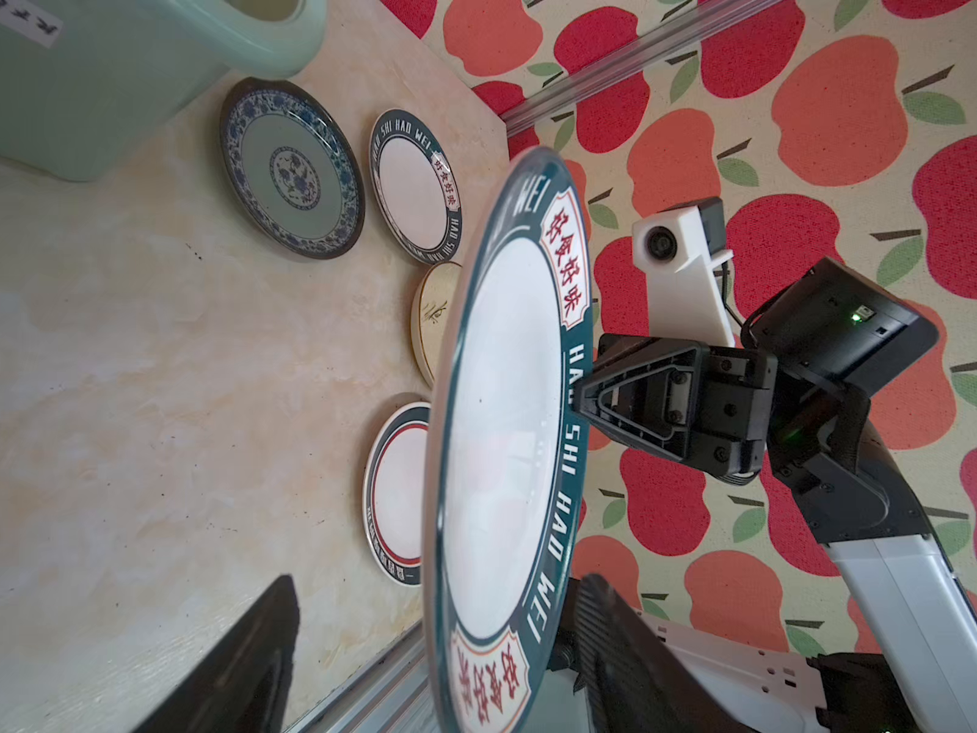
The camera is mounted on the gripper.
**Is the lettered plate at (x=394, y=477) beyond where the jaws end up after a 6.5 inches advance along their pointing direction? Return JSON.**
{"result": true}

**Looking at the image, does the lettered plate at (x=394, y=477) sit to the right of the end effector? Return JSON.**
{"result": false}

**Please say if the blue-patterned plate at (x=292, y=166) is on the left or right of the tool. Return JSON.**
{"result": "left"}

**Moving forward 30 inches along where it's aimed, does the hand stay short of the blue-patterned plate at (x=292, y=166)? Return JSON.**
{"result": false}

